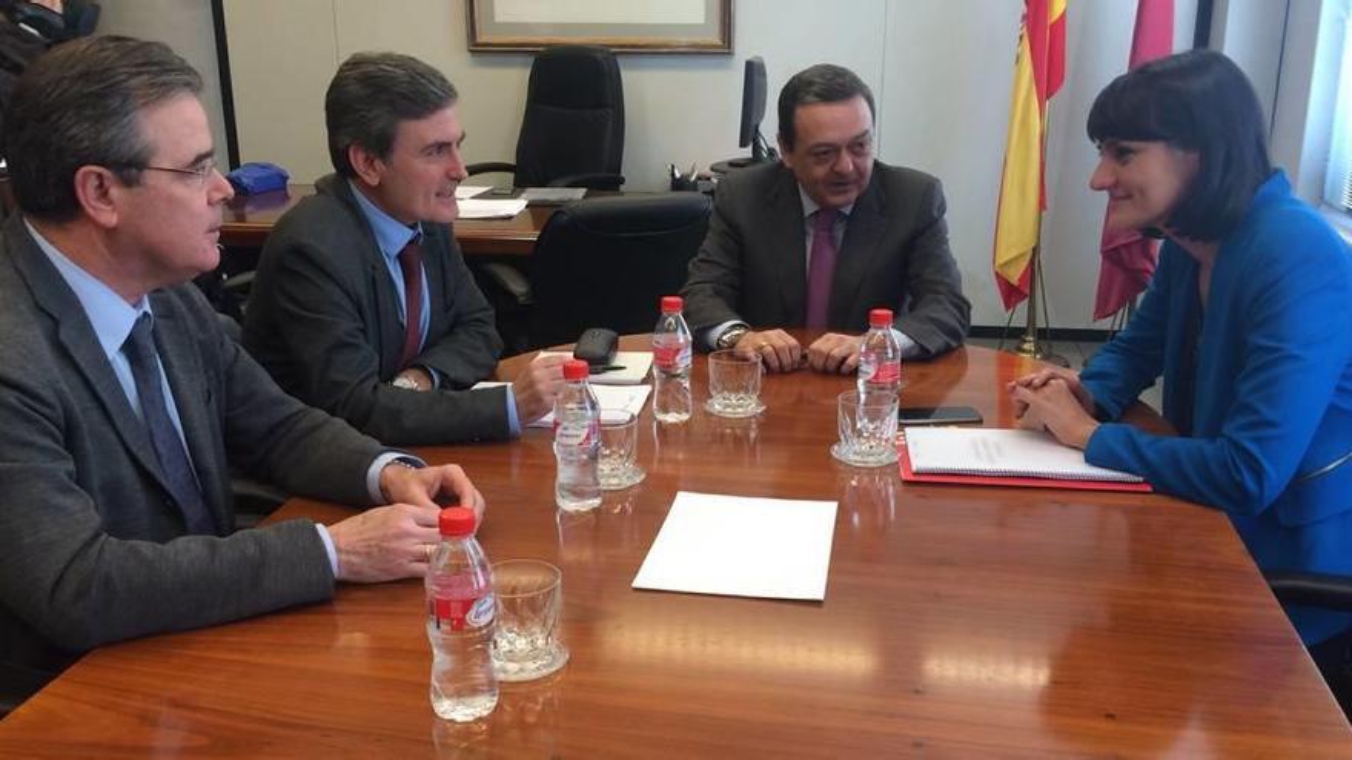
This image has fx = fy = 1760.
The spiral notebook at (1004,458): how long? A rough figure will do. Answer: 0.3 m
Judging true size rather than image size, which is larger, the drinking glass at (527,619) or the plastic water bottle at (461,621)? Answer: the plastic water bottle
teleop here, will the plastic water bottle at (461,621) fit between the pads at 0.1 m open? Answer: yes
